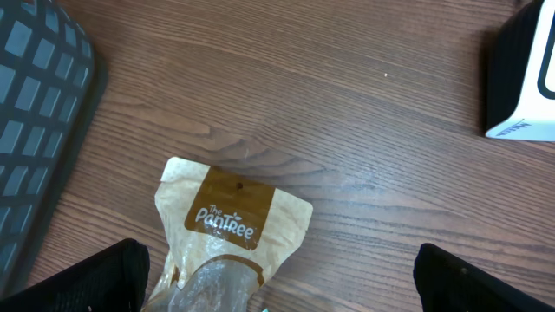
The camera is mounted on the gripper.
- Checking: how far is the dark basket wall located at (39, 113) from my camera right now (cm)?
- 23.4 cm
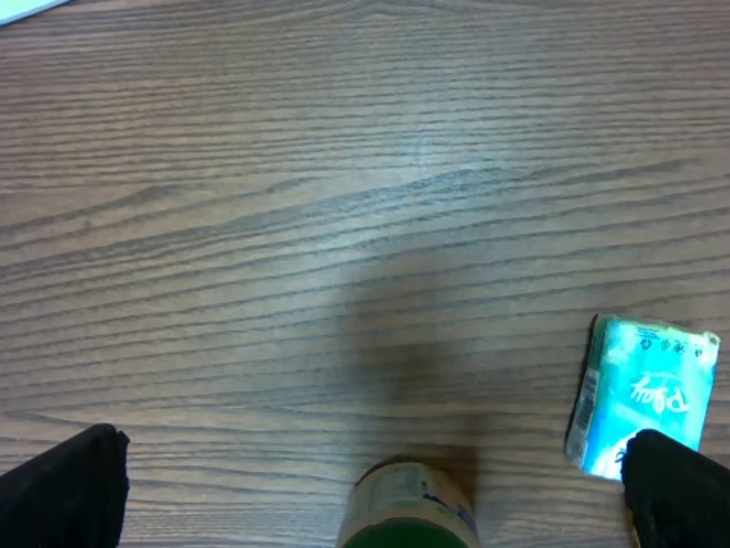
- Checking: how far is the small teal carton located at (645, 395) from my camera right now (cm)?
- 21.6 cm
